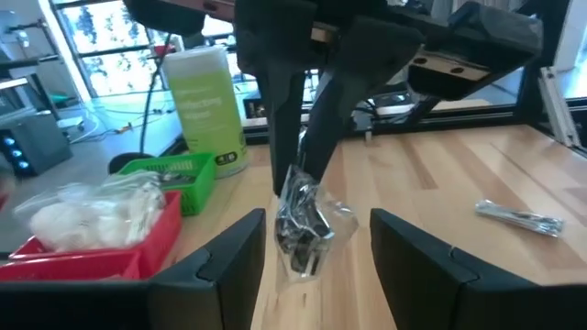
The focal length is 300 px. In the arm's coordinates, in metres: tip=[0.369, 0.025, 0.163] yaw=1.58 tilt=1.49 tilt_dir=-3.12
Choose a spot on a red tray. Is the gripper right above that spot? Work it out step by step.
Red tray: pixel (153, 248)
Where the gripper would land: (322, 219)
Offset right in the picture: about -0.187 m
Offset up in the picture: about 0.167 m (measured in the arm's xy plane; from this camera angle, the point appears below the landing spot)
Picture right, in the arm's axes = (cos(yaw), sin(yaw)) = (cos(1.58), sin(1.58)) = (-0.009, 1.000)
Picture up, in the arm's axes = (-sin(yaw), cos(yaw)) = (-1.000, -0.009)
Move = offset right * picture right + offset up * picture up = -0.187 * (-0.009, 1.000) + 0.167 * (-1.000, -0.009) = (-0.165, -0.189) m
New position = tip + move = (0.369, 0.025) + (-0.165, -0.189) = (0.204, -0.164) m
Length of the move = sqrt((-0.165)^2 + (-0.189)^2) = 0.251 m
Lined up (within 0.02 m)? 0.251 >= 0.02, so no
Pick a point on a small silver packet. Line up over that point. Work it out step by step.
Small silver packet: pixel (545, 225)
Where the gripper would land: (322, 219)
Offset right in the picture: about 0.244 m
Offset up in the picture: about 0.178 m (measured in the arm's xy plane; from this camera angle, the point appears below the landing spot)
Picture right, in the arm's axes = (cos(yaw), sin(yaw)) = (cos(1.58), sin(1.58)) = (-0.009, 1.000)
Picture up, in the arm's axes = (-sin(yaw), cos(yaw)) = (-1.000, -0.009)
Move = offset right * picture right + offset up * picture up = 0.244 * (-0.009, 1.000) + 0.178 * (-1.000, -0.009) = (-0.180, 0.242) m
New position = tip + move = (0.369, 0.025) + (-0.180, 0.242) = (0.189, 0.267) m
Length of the move = sqrt((-0.180)^2 + 0.242^2) = 0.302 m
Already lined up (within 0.02 m)? 0.302 >= 0.02, so no
